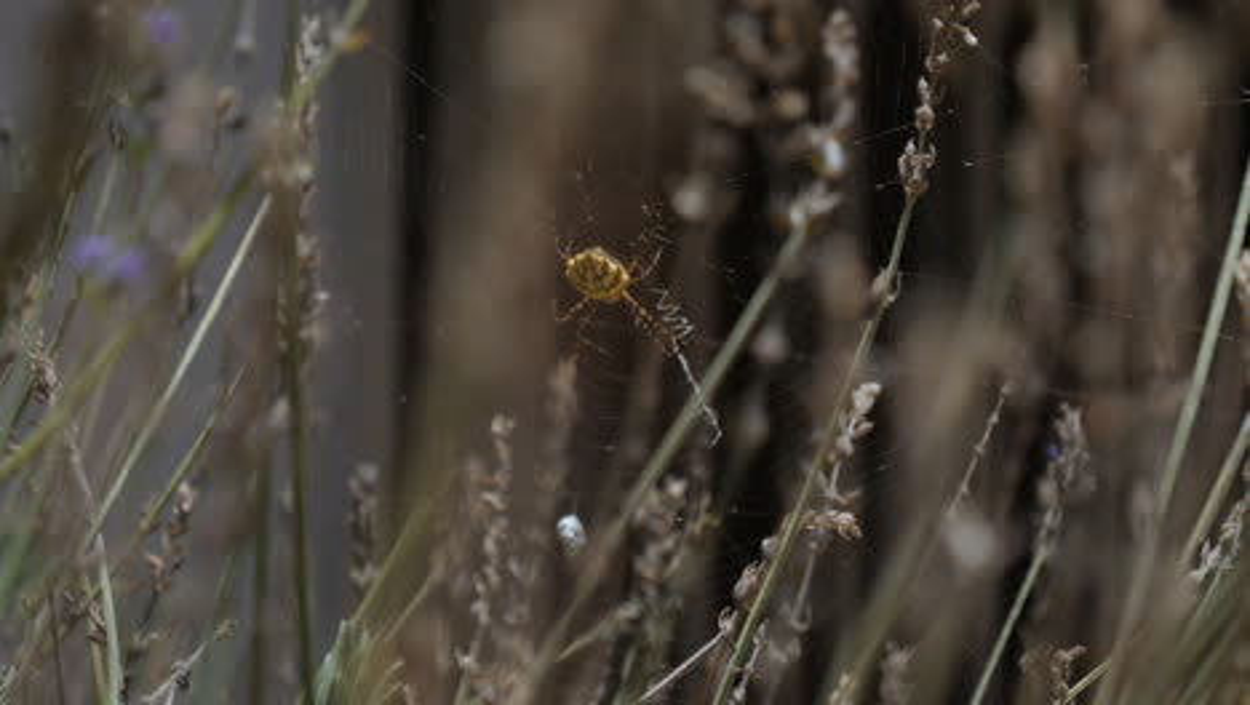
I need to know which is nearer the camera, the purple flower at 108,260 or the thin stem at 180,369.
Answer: the purple flower
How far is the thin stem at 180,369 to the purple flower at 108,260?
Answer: 11.1 centimeters
